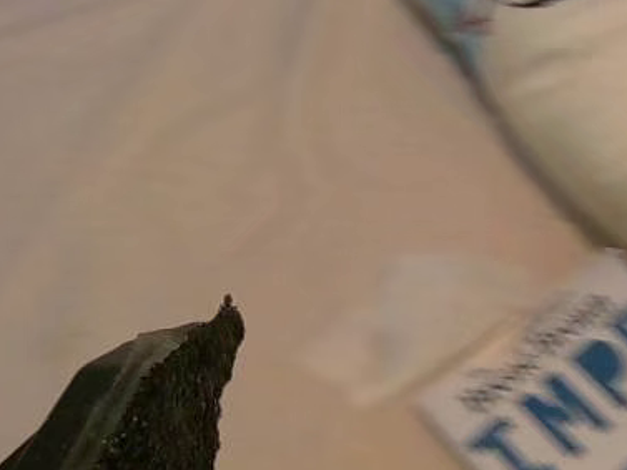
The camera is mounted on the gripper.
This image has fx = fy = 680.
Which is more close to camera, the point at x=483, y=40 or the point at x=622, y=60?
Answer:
The point at x=622, y=60
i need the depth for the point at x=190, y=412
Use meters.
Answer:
Approximately 0.092 m
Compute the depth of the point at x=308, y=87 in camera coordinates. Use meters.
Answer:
Approximately 0.528 m
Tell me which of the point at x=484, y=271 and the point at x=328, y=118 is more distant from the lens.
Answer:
The point at x=328, y=118
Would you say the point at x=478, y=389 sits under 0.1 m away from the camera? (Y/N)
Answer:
N
